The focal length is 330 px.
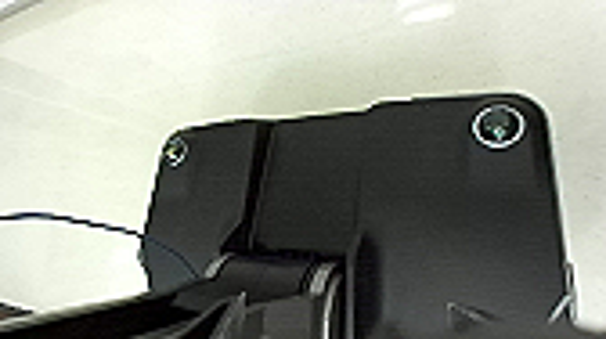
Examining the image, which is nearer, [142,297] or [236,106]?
[142,297]

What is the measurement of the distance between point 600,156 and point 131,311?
2.442 feet

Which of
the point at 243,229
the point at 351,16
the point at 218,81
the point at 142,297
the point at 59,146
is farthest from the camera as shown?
the point at 59,146

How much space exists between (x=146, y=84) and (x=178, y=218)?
28.90 inches

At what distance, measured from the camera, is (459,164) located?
0.417 meters

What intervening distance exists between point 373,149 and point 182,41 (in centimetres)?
90.6

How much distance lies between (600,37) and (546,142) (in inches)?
16.24

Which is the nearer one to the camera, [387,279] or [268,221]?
[387,279]

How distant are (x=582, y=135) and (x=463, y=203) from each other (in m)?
0.373

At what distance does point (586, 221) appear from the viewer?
1.835ft

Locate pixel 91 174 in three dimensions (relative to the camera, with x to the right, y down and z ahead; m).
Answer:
(-0.759, 0.019, 1.174)

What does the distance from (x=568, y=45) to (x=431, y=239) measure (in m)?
0.534

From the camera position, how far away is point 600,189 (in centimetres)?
56.0

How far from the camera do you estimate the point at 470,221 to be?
400 mm

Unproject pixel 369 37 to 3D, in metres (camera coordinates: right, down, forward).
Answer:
(0.168, -0.330, 0.814)

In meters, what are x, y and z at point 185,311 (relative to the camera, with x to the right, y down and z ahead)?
(-0.113, 0.139, 0.317)

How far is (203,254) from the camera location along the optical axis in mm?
543

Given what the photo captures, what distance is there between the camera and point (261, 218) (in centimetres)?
54.9

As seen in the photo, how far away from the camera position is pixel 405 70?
76.4 cm

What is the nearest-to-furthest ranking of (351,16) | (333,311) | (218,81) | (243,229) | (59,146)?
(333,311)
(243,229)
(351,16)
(218,81)
(59,146)

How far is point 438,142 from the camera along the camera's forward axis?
1.420 feet

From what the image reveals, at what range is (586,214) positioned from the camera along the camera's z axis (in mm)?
561

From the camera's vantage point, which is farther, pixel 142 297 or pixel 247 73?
pixel 247 73
